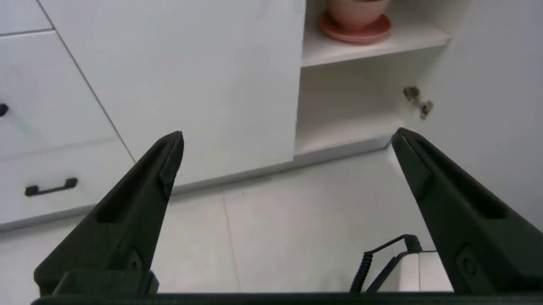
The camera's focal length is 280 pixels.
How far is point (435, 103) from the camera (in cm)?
73.7
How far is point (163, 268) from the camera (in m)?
0.702
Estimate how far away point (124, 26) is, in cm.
41.8
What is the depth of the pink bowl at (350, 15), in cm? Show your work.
Actual span ≈ 10.9 cm
Edges: (331, 15), (380, 15)
Span in the image = 380 − 331 = 49 px
Distance = focal length × actual span / span in the image = 280 × 10.9 / 49 = 62.3 cm
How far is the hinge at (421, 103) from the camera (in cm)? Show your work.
Actual span ≈ 9.6 cm
Edges: (409, 86), (429, 113)
Span in the image = √((429 − 409)² + (113 − 86)²) = 34 px
Distance = focal length × actual span / span in the image = 280 × 9.6 / 34 = 79.1 cm
